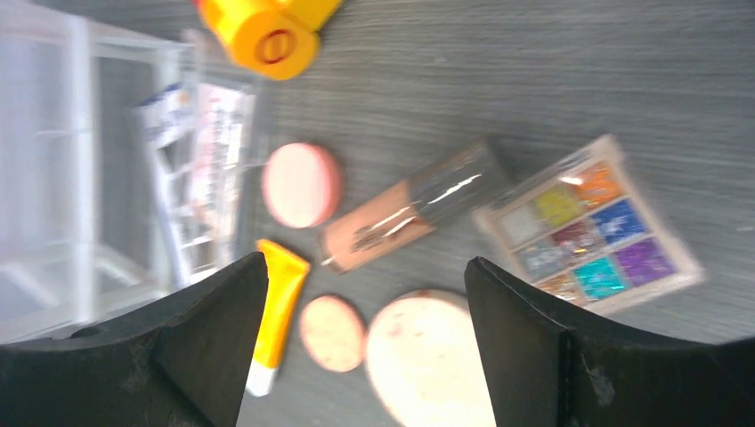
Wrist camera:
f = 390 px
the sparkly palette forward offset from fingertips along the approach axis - 0.02 meters.
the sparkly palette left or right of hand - Right.
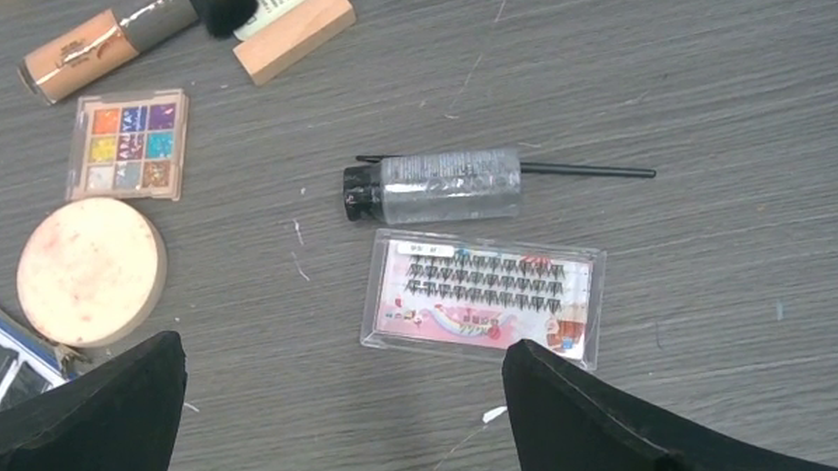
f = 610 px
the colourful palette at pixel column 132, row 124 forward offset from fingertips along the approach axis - 0.24 meters.
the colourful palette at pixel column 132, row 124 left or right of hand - Left.
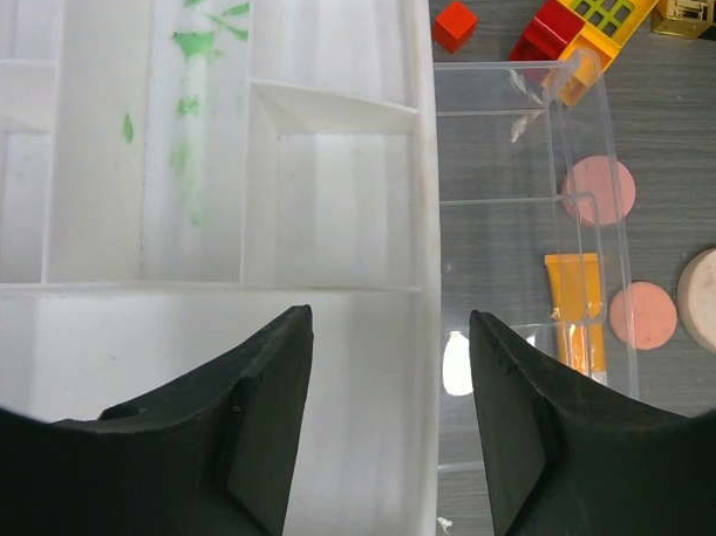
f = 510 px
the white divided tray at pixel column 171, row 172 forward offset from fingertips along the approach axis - 0.07 meters.
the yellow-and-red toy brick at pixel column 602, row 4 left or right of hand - Right.
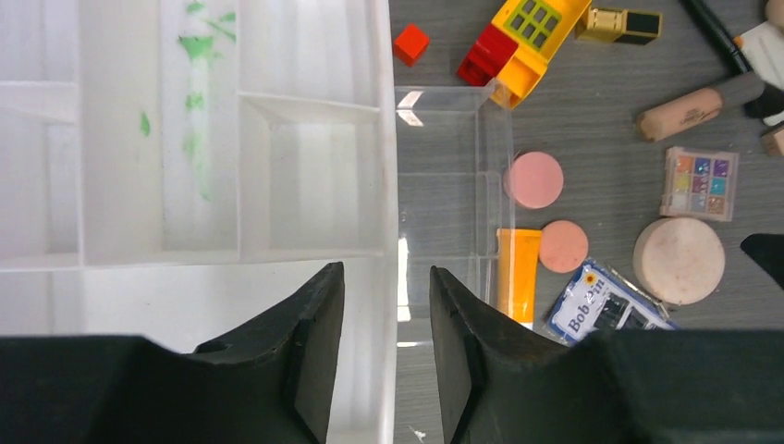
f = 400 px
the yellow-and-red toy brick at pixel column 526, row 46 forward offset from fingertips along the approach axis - 0.26 meters.
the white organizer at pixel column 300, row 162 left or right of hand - Left.
